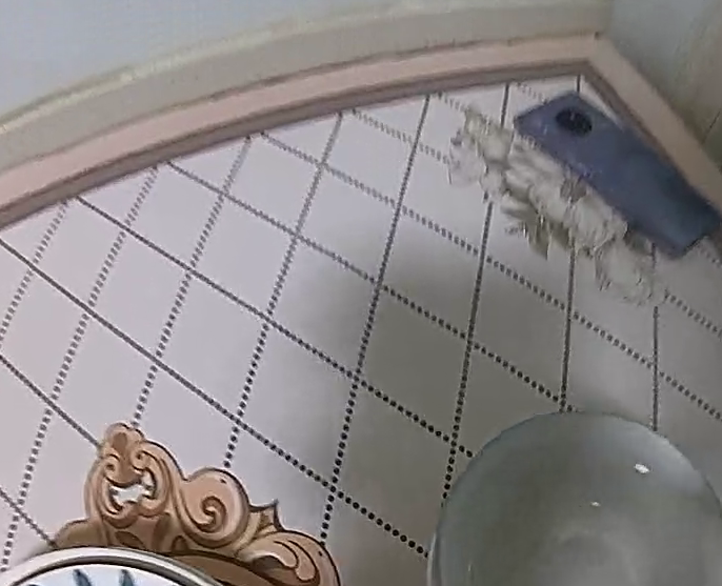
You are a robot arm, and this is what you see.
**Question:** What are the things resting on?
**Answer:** A white surface with a pinkish border

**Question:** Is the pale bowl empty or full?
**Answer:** The pale bowl looks empty.

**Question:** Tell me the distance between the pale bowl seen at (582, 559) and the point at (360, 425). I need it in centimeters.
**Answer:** 14.1 centimetres

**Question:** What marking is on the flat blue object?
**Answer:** A dark round spot

